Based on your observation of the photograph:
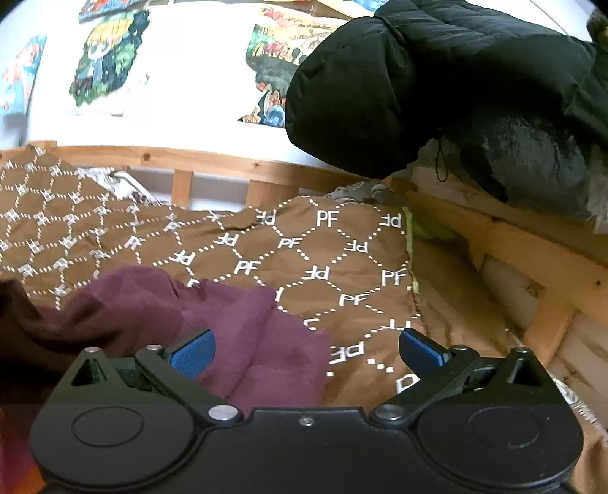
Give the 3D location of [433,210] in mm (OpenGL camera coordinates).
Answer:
(242, 102, -509)

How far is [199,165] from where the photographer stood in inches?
23.86

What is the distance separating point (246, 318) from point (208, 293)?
82mm

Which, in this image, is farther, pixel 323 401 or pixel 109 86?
pixel 109 86

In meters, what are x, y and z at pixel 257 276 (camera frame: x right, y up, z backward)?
(-0.068, -0.018, -0.375)

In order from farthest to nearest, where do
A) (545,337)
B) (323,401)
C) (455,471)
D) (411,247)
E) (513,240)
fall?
(411,247)
(513,240)
(545,337)
(323,401)
(455,471)

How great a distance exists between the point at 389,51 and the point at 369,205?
0.243 meters

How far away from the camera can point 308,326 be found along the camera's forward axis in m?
0.287

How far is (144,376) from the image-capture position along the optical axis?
72mm

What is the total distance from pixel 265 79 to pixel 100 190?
482mm

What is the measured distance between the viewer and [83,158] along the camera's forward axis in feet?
1.802

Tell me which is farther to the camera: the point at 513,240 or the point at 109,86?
the point at 109,86

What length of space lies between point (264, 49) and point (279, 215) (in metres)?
0.494

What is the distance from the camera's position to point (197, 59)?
566 mm

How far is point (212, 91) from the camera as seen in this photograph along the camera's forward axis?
605mm

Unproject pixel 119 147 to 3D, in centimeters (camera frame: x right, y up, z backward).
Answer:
(-48.1, 29.5, -56.5)

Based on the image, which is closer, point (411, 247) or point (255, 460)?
point (255, 460)

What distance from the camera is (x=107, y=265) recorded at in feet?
1.148

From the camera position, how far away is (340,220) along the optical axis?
43.0cm

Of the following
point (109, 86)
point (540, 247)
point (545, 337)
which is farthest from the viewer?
point (109, 86)

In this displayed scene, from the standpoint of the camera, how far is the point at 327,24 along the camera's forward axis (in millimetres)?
561

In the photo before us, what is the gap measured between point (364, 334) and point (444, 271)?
0.576 ft

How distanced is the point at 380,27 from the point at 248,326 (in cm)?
45.9
